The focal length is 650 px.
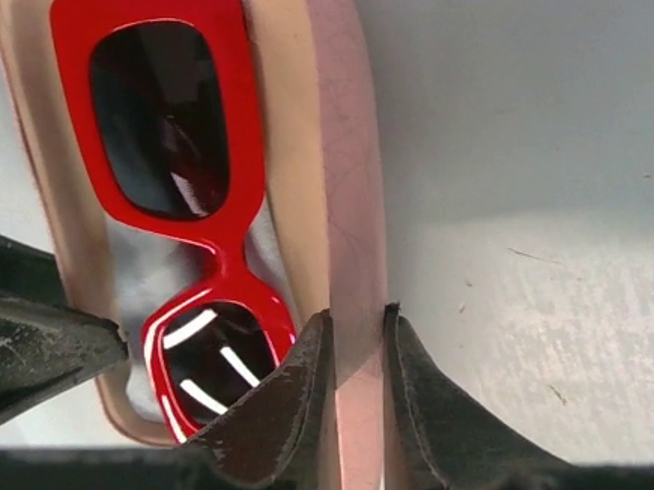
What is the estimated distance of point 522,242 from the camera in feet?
0.505

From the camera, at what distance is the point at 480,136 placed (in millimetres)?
149

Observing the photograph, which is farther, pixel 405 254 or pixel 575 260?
pixel 405 254

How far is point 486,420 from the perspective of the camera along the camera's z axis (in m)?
0.087

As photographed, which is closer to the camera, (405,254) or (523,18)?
(523,18)

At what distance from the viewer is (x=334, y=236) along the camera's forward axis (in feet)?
0.431

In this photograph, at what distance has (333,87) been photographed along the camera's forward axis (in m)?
0.131

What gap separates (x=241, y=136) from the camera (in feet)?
0.536

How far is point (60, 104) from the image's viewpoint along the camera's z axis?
6.45 inches

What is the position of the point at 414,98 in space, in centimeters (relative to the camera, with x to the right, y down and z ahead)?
(2.1, -3.5, 15.6)

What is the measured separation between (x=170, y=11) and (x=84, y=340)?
0.311 feet

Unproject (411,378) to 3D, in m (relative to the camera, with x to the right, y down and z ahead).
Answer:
(0.014, 0.021, 0.103)

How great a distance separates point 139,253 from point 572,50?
0.127 metres

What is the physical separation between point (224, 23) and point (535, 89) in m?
0.073

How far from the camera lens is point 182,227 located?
171mm

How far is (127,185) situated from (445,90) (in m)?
0.083

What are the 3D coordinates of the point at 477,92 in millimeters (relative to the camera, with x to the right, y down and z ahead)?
(34, -34, 145)

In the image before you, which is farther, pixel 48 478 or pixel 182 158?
pixel 182 158

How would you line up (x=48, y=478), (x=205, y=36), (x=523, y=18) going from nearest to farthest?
(x=48, y=478) → (x=523, y=18) → (x=205, y=36)

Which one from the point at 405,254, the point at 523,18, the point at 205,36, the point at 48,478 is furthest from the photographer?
the point at 405,254

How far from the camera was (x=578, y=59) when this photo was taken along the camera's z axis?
128mm

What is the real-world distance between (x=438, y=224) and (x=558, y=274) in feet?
0.108

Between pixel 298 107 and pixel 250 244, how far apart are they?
0.144ft
